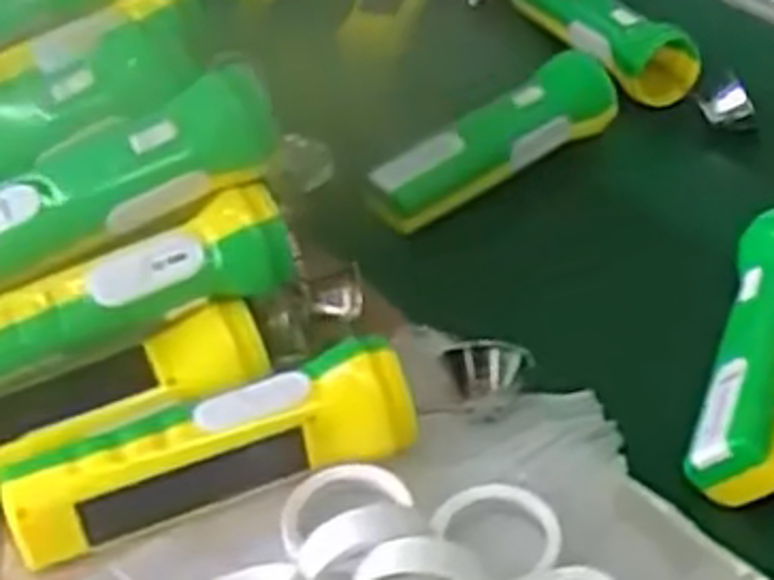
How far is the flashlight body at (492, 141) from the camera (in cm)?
72.9
